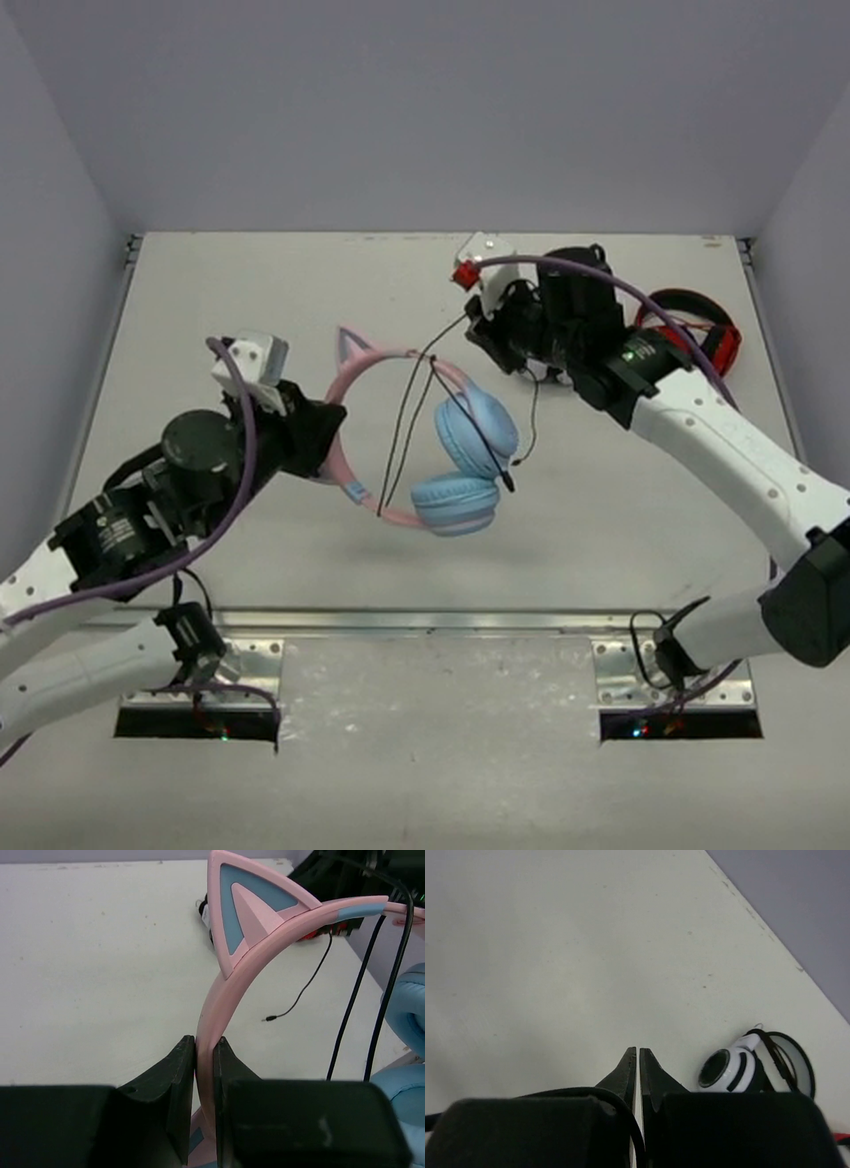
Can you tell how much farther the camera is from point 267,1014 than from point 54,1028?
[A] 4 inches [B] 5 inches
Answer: B
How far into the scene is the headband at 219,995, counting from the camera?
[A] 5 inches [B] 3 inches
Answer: A
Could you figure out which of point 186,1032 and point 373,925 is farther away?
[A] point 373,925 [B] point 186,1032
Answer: A
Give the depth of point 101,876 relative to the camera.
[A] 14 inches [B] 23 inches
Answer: B
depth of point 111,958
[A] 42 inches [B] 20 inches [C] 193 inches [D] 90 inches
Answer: B
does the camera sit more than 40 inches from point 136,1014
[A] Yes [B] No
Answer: B
